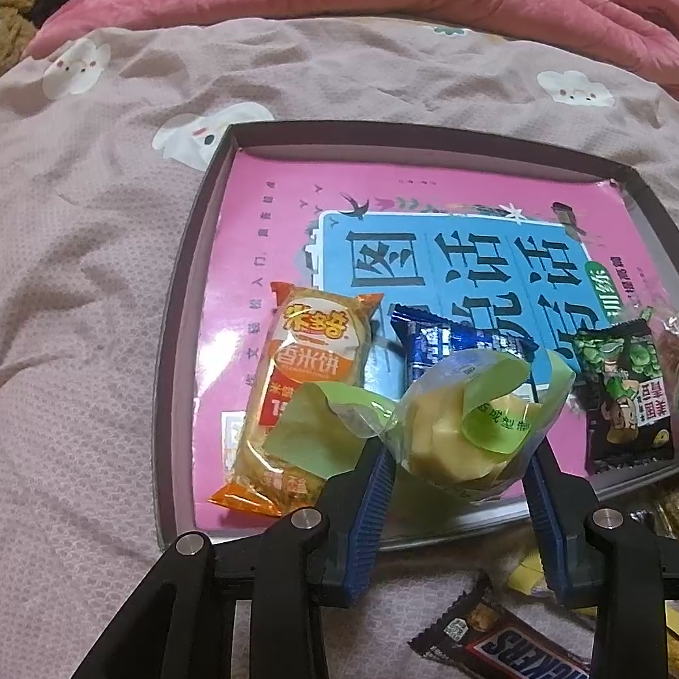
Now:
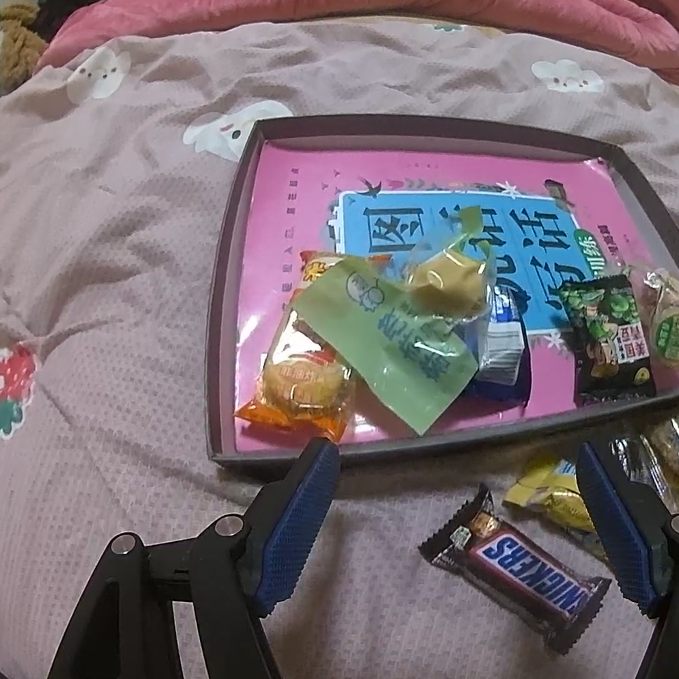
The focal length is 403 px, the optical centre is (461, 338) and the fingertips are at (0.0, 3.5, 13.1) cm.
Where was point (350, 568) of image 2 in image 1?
[334, 665]
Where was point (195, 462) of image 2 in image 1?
[147, 545]
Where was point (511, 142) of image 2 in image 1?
[516, 159]
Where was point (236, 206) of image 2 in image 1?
[199, 225]
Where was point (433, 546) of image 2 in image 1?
[424, 641]
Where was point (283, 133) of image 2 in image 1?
[259, 140]
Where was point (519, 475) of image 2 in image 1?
[521, 556]
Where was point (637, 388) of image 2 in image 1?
[655, 452]
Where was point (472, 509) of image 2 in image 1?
[471, 600]
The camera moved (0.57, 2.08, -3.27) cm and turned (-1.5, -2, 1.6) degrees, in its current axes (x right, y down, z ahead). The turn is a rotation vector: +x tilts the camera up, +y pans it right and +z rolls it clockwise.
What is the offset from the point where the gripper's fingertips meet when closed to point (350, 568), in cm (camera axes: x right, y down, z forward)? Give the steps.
In image 1: (334, 665)
Lens distortion: too large to triangulate
Depth by eye ≈ 14.1 cm
Right of the camera ≈ -4.6 cm
Down from the camera ≈ 9.4 cm
Offset = (right, down, depth) − fingertips = (-4.6, 9.4, 14.1) − (0.0, 3.5, 13.1) = (-4.6, 5.9, 1.0) cm
If I closed now, would that point be between the fingertips? no
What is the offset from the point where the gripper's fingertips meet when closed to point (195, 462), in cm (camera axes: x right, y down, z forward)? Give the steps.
In image 1: (147, 545)
Lens distortion: too large to triangulate
Depth by eye ≈ 13.1 cm
Right of the camera ≈ -10.8 cm
Down from the camera ≈ 5.0 cm
Offset = (right, down, depth) − fingertips = (-10.8, 5.0, 13.1) − (0.0, 3.5, 13.1) = (-10.8, 1.5, 0.0) cm
If I closed now, would that point be between the fingertips? no
